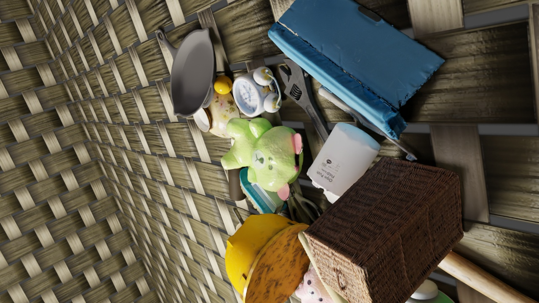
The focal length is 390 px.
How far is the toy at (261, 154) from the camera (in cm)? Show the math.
Opposite edges: (226, 129), (302, 163)
Actual span across the line of sight ≈ 16.4 cm
Span in pixels = √((302 - 226)² + (163 - 129)²) = 83 px
Distance from the camera = focal length · actual span / span in pixels = 390 · 16.4 / 83 = 77.1 cm
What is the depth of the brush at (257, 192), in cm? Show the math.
Opposite edges: (240, 170), (280, 212)
Actual span across the line of sight ≈ 13.1 cm
Span in pixels = √((280 - 240)² + (212 - 170)²) = 58 px
Distance from the camera = focal length · actual span / span in pixels = 390 · 13.1 / 58 = 88.1 cm
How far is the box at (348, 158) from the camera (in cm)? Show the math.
Opposite edges: (368, 134), (326, 197)
Actual span across the line of sight ≈ 12.2 cm
Span in pixels = √((368 - 326)² + (197 - 134)²) = 76 px
Distance from the camera = focal length · actual span / span in pixels = 390 · 12.2 / 76 = 62.6 cm
